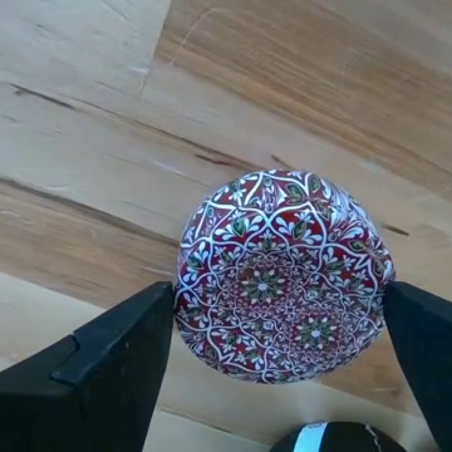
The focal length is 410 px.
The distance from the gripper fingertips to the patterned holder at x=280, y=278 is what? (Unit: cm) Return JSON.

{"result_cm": 0.8}

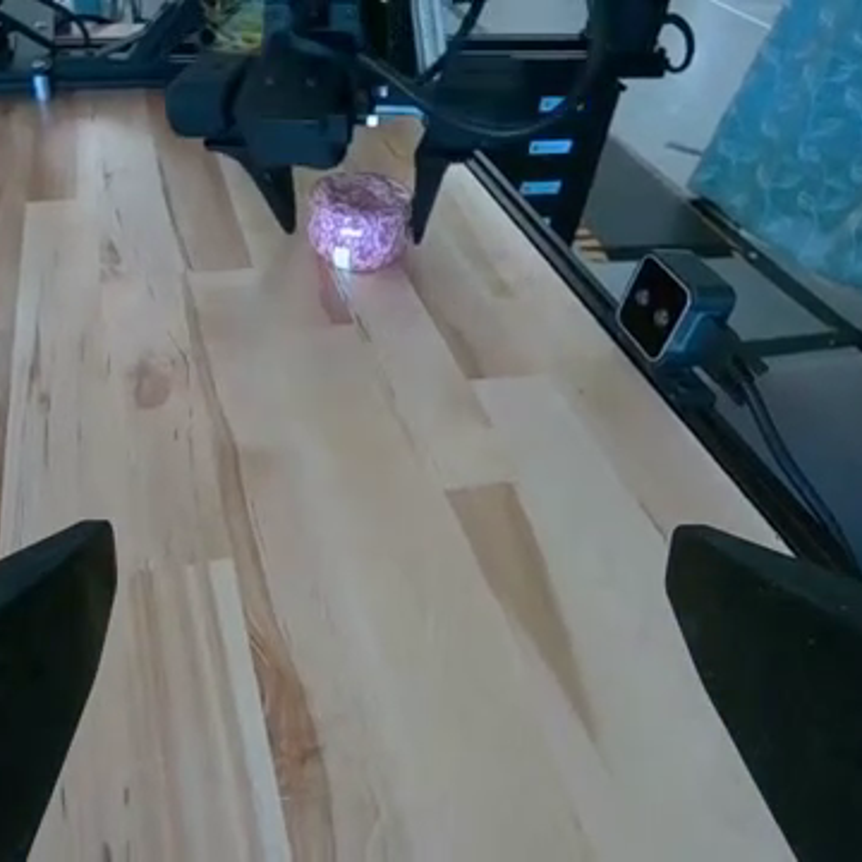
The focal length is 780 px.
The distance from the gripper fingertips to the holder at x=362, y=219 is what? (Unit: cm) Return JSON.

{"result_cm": 36.3}

